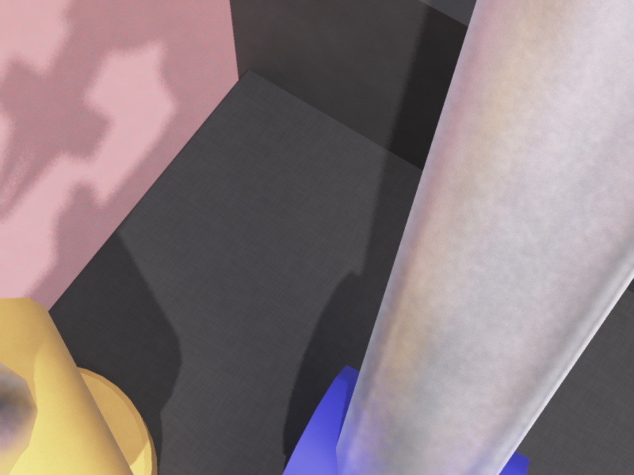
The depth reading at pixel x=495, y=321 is 342mm.
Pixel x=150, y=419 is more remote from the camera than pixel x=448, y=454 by 261mm.
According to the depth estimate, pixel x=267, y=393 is 703mm from the camera.
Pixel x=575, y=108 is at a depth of 259mm.
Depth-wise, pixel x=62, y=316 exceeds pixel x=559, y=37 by 478mm.
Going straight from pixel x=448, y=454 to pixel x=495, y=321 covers 113mm.
